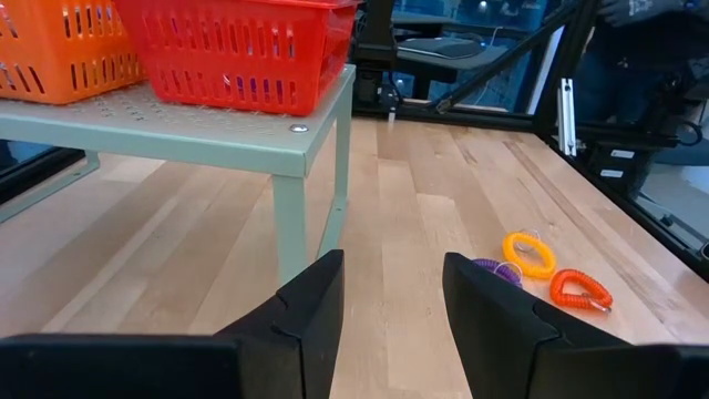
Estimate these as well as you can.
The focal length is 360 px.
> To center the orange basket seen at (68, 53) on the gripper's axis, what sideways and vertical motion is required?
6.1 inches left; 2.6 inches up
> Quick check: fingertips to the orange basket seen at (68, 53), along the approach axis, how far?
approx. 3.7 inches
